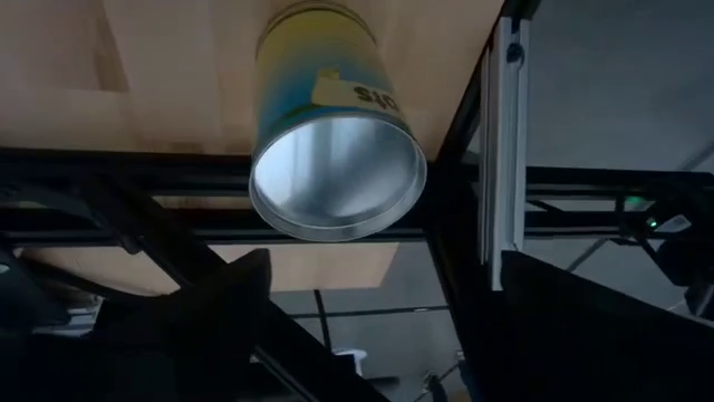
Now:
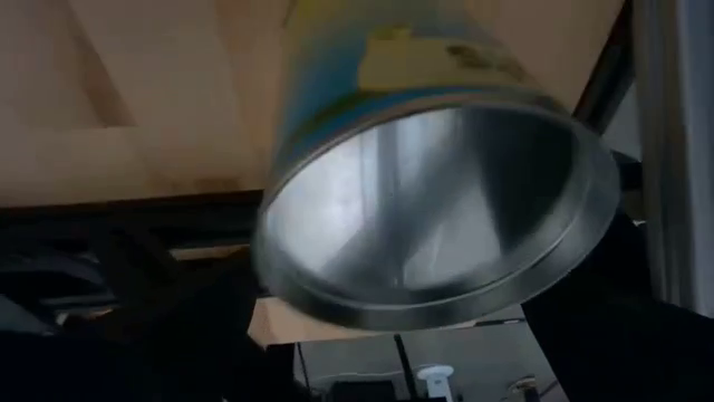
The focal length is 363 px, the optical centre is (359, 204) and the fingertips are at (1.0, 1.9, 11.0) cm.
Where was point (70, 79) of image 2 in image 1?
[85, 51]
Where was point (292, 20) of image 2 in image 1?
[267, 42]
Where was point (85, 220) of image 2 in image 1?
[72, 163]
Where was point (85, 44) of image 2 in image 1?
[105, 28]
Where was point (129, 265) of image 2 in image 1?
[116, 201]
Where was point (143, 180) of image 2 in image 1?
[126, 137]
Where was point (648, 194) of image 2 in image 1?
[481, 185]
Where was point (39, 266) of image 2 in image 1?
[24, 198]
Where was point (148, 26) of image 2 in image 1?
[160, 24]
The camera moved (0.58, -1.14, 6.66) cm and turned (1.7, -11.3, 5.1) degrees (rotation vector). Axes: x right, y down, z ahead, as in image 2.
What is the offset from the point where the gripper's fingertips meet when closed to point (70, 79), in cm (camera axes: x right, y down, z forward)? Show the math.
Same point in image 1: (85, 51)
Lens distortion: small
With the camera's turn undone = (85, 51) rotated by (-1.7, 11.3, -5.1) degrees = (176, 99)
Disparity in x = 176 - 70 = 106 px
Pixels from centre = 176 - 359 = -183 px
Depth = (focal length * move right - pixels from centre * move ahead) / disparity = (363 * 0.58 - (-183) * 6.66) / 106 = (210.54 - (-1218.78)) / 106 = 1429.32 / 106 = 13.5 cm
Right of the camera ~ -10.9 cm
Down from the camera ~ -4.7 cm
From the fingertips = (right, down, depth) - fingertips = (-10.9, -4.7, 13.5) - (1.0, 1.9, 11.0) = (-11.9, -6.6, 2.5) cm
Between the fingers? no
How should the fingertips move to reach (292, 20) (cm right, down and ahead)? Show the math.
Same point in image 1: (267, 42)
Lens distortion: small
With the camera's turn undone = (267, 42) rotated by (-1.7, 11.3, -5.1) degrees = (328, 65)
Disparity in y = 65 - 20 = 45 px
Pixels from centre = 65 - 204 = -139 px
Depth = (focal length * move down - pixels from centre * move ahead) / disparity = (363 * (-1.14) - (-139) * 6.66) / 45 = (-413.82 - (-925.74)) / 45 = 511.92 / 45 = 11.4 cm
Right of the camera = (x - centre x) * depth / focal length = (292 - 359) * 11.4 / 363 = -2.1 cm
Down from the camera = (y - centre y) * depth / focal length = (20 - 204) * 11.4 / 363 = -5.8 cm
From the fingertips = (right, down, depth) - fingertips = (-2.1, -5.8, 11.4) - (1.0, 1.9, 11.0) = (-3.1, -7.7, 0.4) cm
Between the fingers? no
